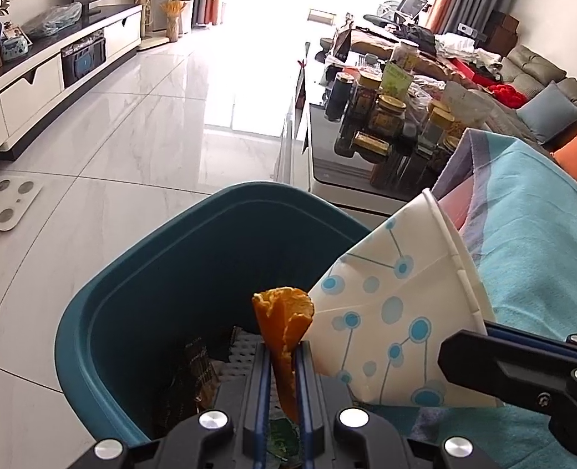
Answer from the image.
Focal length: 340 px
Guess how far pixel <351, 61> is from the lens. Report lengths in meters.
1.332
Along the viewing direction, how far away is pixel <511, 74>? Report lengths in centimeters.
206.0
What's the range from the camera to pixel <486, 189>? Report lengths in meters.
0.242
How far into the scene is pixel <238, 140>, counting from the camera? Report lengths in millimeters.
1509
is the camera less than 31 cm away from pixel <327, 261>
Yep
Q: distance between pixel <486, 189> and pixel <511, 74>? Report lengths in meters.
2.728
